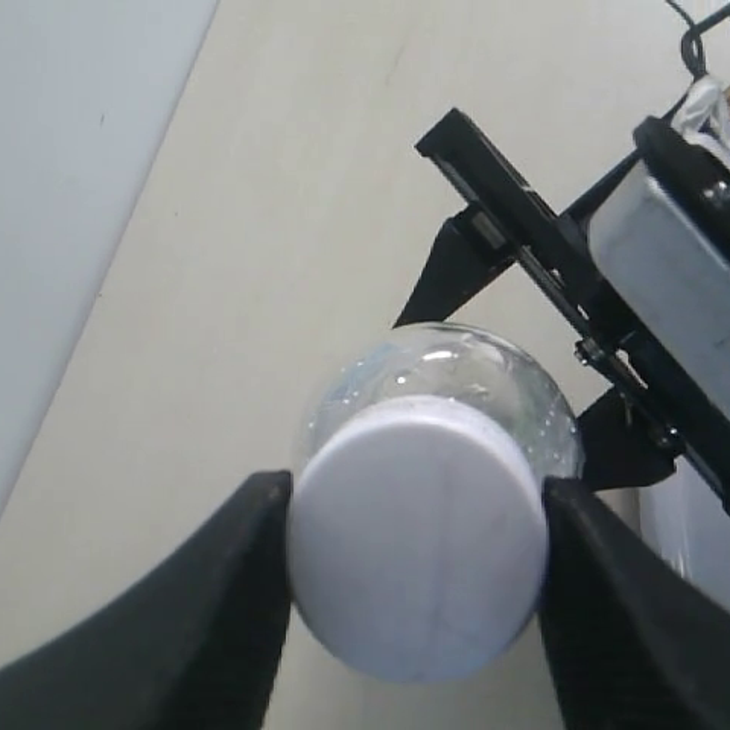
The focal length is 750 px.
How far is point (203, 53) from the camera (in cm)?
48.1
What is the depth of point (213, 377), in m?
0.388
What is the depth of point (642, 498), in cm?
30.7
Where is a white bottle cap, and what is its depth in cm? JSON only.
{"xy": [415, 540], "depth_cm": 9.8}
